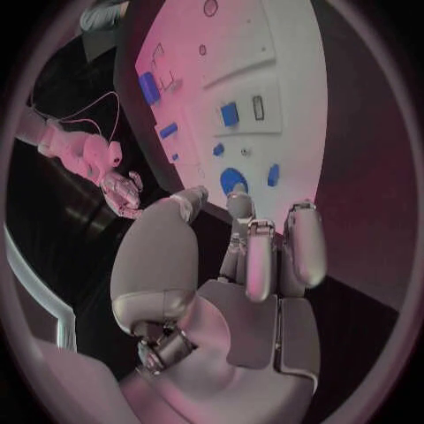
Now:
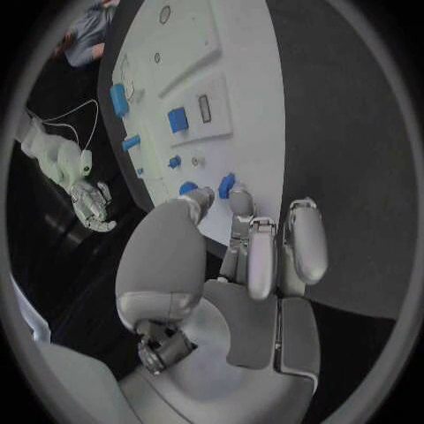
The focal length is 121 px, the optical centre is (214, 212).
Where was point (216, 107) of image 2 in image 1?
[270, 108]
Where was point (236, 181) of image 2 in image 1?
[279, 172]
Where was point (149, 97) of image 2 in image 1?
[190, 88]
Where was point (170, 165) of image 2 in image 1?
[215, 154]
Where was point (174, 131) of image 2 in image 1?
[225, 124]
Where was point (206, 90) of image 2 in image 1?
[260, 92]
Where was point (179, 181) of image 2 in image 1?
[221, 168]
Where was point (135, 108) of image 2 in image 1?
[170, 97]
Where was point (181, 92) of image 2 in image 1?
[232, 88]
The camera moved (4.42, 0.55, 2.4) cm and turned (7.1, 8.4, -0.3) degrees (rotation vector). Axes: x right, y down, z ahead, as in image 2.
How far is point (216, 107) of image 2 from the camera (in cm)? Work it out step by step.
In image 1: (270, 108)
Lens distortion: too large to triangulate
Depth ≈ 10.4 cm
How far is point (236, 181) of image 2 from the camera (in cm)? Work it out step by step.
In image 1: (279, 172)
Lens distortion: too large to triangulate
Depth ≈ 14.8 cm
